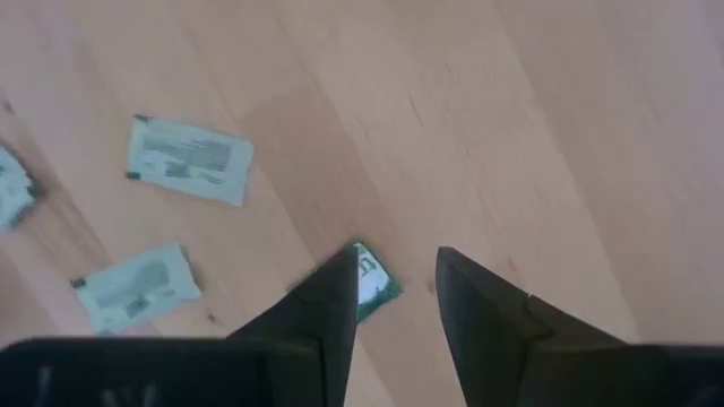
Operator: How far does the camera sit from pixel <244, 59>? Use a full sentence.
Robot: From the look of it, pixel <244, 59> is 18.0cm from the camera.
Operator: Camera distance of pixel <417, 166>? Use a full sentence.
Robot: The camera is separated from pixel <417, 166> by 18.9cm.
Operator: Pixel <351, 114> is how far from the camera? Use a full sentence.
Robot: The estimated depth of pixel <351, 114> from the camera is 18.5cm.
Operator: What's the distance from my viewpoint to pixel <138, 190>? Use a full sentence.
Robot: The picture puts pixel <138, 190> at a depth of 18.7cm.
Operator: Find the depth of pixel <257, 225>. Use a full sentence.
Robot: In this image, the depth of pixel <257, 225> is roughly 19.1cm.
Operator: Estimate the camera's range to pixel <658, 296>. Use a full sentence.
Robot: From the viewpoint of this photo, pixel <658, 296> is 20.1cm away.
